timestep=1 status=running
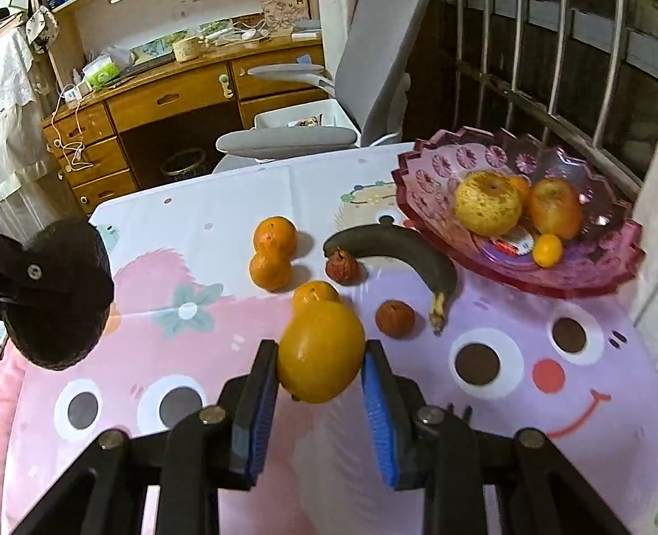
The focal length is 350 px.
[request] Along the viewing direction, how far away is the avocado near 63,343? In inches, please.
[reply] 4.1in
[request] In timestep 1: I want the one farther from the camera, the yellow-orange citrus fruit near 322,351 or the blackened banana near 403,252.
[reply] the blackened banana
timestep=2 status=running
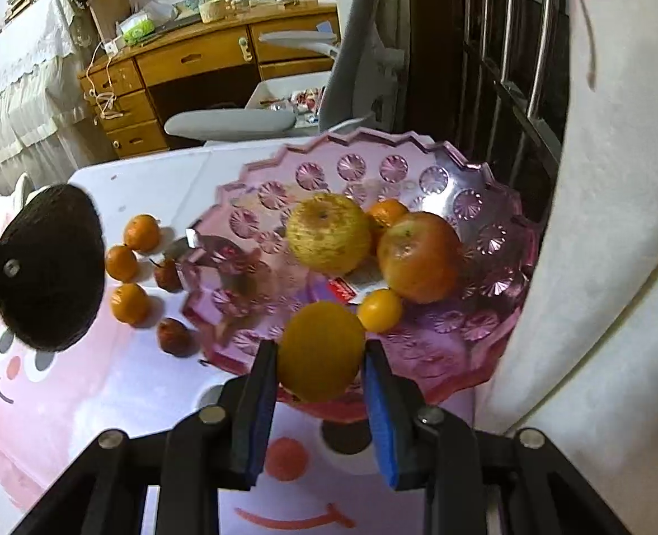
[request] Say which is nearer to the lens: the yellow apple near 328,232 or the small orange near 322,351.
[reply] the small orange
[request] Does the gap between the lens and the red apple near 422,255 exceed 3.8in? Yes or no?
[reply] yes
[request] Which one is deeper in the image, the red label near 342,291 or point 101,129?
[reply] point 101,129
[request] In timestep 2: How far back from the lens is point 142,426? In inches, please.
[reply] 9.3in
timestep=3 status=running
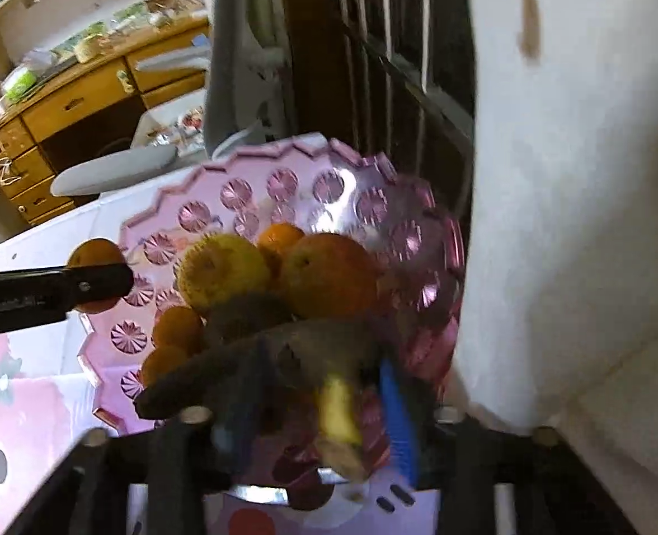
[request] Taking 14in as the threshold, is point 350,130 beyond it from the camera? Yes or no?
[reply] yes
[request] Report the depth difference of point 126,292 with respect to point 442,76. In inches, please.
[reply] -6.4in
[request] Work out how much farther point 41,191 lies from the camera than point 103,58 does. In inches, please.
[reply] 10.6in
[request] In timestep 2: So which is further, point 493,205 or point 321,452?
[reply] point 493,205
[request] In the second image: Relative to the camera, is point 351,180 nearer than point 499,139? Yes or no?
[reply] yes
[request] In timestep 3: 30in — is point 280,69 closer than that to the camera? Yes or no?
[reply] yes
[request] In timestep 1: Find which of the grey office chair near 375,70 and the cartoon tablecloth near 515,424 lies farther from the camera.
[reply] the grey office chair
